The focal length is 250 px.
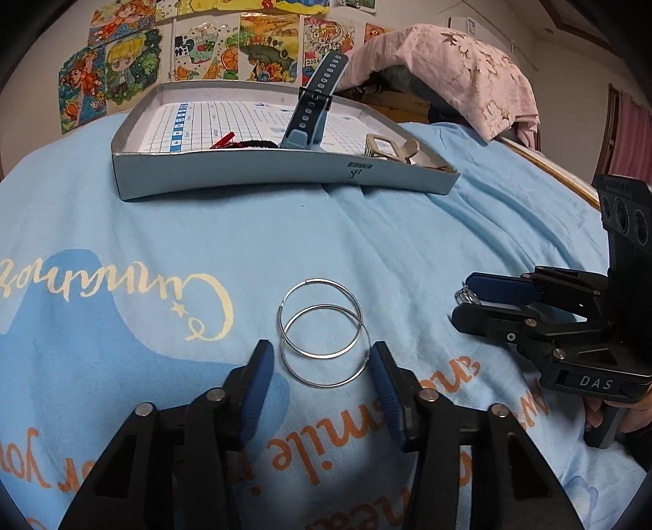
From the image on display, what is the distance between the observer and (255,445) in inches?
3.04

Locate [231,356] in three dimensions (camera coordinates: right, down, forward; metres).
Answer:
(-0.036, 0.029, 0.092)

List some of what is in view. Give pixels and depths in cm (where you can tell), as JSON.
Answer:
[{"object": "pink cloth", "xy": [457, 69]}, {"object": "blue watch strap", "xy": [314, 108], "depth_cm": 14.6}, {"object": "ring", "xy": [468, 294]}, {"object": "grey tray", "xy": [285, 179], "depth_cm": 17.5}]

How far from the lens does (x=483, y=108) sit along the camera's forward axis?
0.35 m

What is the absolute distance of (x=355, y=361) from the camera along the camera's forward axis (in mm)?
107

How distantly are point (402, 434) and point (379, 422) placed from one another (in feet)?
0.10

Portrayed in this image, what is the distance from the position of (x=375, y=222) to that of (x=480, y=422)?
0.15m

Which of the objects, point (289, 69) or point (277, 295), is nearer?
point (277, 295)

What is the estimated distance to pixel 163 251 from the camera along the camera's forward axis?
11.5cm

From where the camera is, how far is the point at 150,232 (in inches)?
4.75

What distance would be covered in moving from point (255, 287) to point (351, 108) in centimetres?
41.3

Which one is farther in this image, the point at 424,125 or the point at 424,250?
the point at 424,125

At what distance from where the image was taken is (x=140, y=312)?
0.09 metres

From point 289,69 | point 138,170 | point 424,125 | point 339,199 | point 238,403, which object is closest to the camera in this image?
point 238,403

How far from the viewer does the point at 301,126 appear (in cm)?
15.5

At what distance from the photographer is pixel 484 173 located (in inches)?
11.51

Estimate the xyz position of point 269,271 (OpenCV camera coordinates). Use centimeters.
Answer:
(-2.7, -0.6, 12.7)

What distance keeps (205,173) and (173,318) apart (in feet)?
0.33
